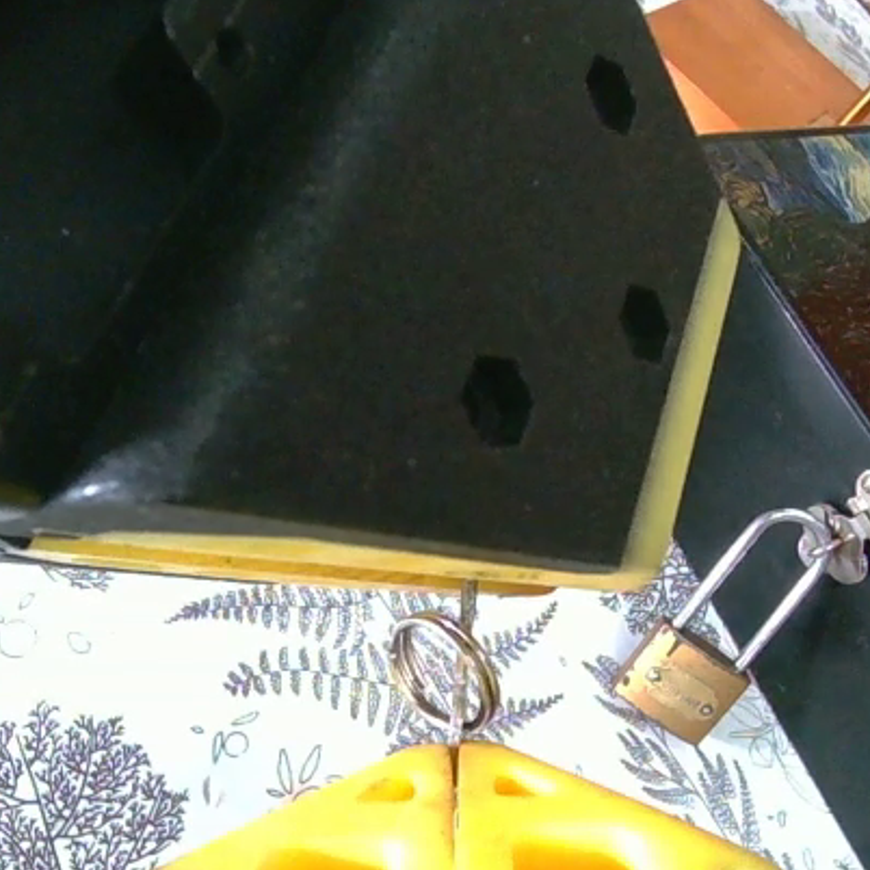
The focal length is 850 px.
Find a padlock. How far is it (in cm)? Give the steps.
Pixel: (678, 678)
Edges: (650, 716), (821, 521)
Span in pixels = √((821 - 650)² + (716 - 521)²) = 259 px
Physical span ≈ 7.2 cm
Distance = focal length × physical span / span in pixels = 850 × 7.2 / 259 = 23.6 cm
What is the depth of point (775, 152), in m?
0.26
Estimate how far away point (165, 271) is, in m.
0.05
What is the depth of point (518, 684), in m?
0.24
